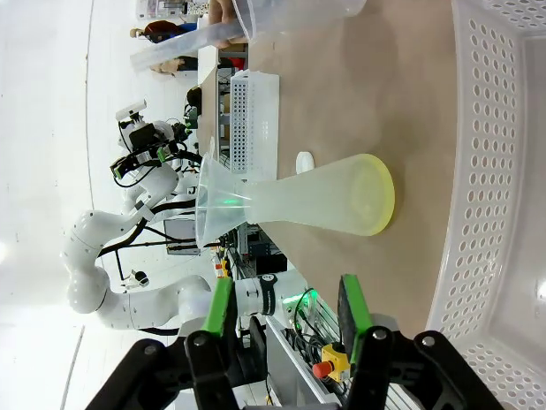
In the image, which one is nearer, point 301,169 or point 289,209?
point 289,209

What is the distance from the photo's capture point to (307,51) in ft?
1.795

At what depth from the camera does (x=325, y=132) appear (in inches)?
20.26

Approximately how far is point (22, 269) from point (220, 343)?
5182mm

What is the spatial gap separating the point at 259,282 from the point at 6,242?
461.3 centimetres

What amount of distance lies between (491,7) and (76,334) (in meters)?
4.617

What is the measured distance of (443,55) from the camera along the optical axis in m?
0.263

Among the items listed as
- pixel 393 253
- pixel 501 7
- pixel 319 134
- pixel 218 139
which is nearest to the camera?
pixel 501 7

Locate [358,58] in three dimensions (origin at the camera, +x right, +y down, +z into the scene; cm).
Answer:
(11.8, -20.4, 40.3)

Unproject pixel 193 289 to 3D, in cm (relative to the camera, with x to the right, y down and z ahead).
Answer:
(-23.0, 24.1, 87.3)

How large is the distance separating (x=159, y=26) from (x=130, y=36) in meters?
0.630

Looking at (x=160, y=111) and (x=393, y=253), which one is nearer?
(x=393, y=253)

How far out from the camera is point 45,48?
3.195 meters

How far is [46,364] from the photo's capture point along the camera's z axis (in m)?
2.771

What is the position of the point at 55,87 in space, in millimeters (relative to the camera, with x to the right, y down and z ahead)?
(-2951, -1607, 3415)

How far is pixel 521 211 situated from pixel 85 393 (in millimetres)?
3814

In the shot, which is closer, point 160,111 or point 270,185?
point 270,185

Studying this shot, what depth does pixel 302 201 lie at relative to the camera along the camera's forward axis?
1.116ft

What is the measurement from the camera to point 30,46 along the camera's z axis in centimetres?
308.7

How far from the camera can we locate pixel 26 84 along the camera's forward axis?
3.203 metres

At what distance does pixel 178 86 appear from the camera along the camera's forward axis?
163.79 inches

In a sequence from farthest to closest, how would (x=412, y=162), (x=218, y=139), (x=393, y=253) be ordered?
1. (x=218, y=139)
2. (x=393, y=253)
3. (x=412, y=162)

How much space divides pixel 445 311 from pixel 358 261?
23.5 centimetres
